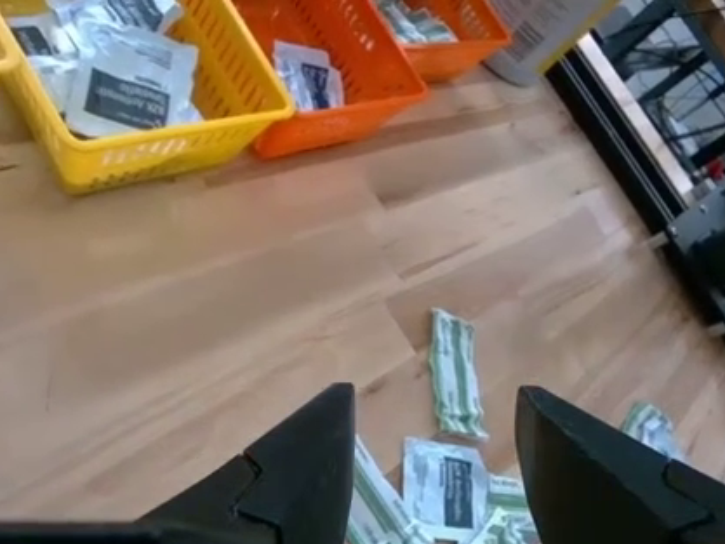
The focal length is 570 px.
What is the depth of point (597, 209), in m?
0.55
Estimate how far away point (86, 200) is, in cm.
26.5
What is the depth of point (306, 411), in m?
0.09
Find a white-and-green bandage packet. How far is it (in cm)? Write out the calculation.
Pixel: (458, 407)
Endpoints: (446, 312), (463, 436)
Size in the image = sqrt((463 - 446)^2 + (436 - 312)^2) = 125 px
Physical size: about 8.1 cm
Distance = focal length * physical size / size in the image = 570 * 8.1 / 125 = 36.9 cm
